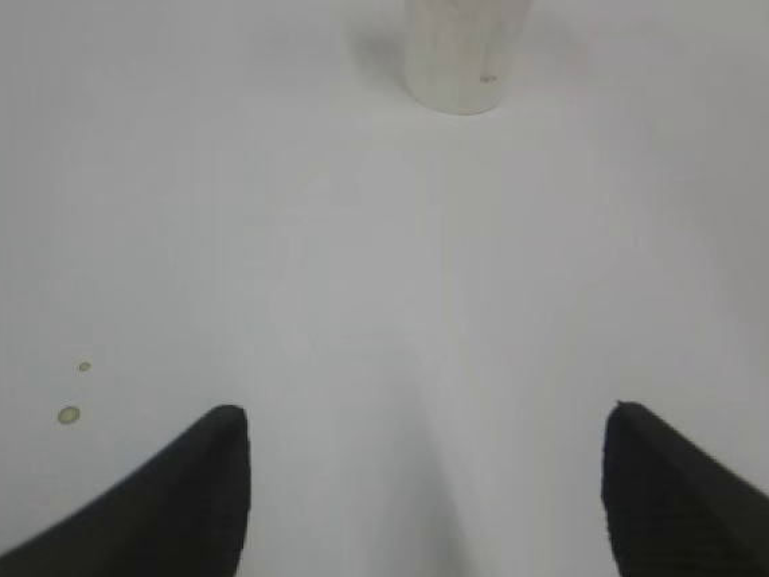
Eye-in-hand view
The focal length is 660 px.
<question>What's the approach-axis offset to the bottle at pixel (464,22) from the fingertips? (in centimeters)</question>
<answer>21.7 cm.</answer>
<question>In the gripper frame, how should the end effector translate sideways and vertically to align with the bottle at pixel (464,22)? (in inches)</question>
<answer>0.7 in right; 2.9 in up.</answer>
